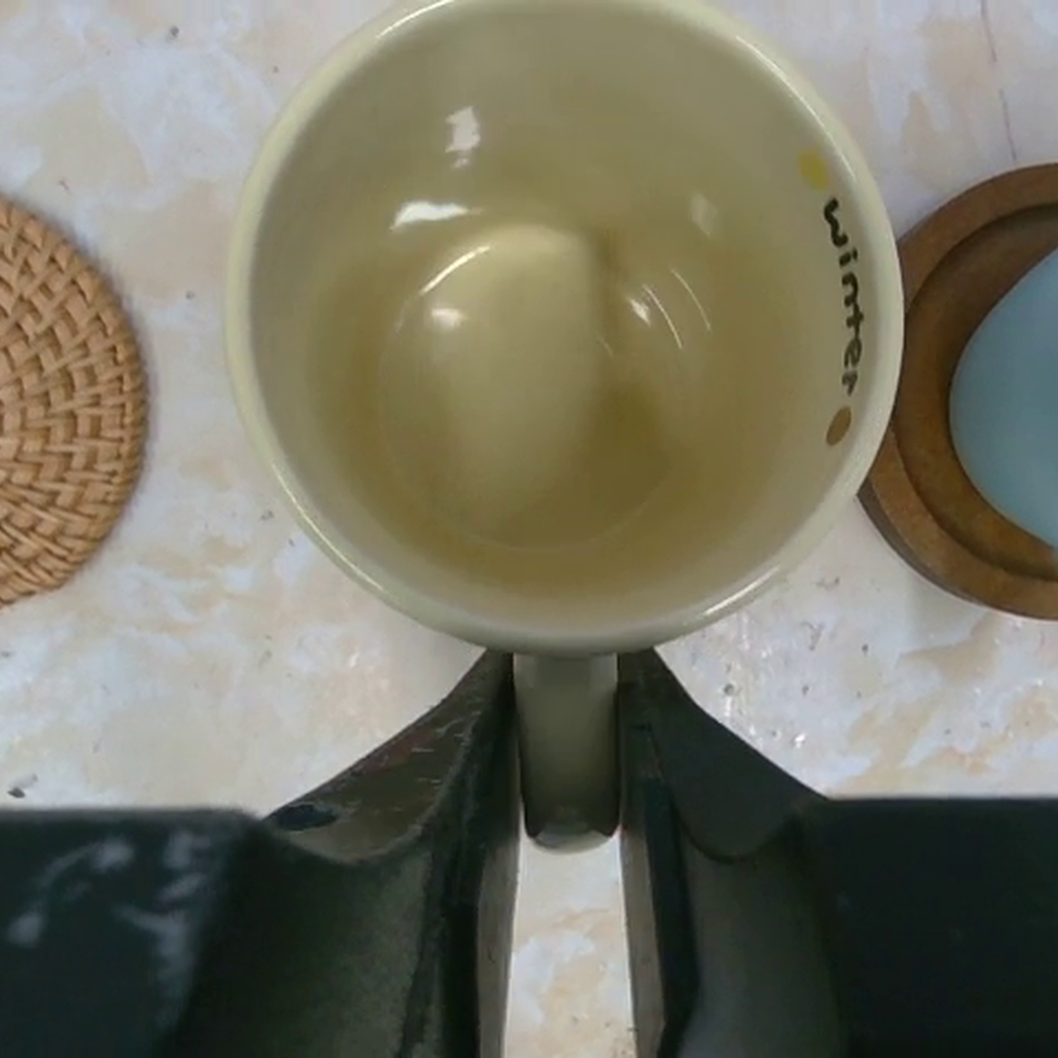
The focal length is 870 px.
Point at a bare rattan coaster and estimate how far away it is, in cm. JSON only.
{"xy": [14, 353], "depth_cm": 18.6}
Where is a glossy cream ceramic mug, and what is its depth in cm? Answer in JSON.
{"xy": [567, 303], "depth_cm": 14.1}
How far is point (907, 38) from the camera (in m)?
0.209
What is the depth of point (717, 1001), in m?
0.063
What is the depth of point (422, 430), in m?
0.138
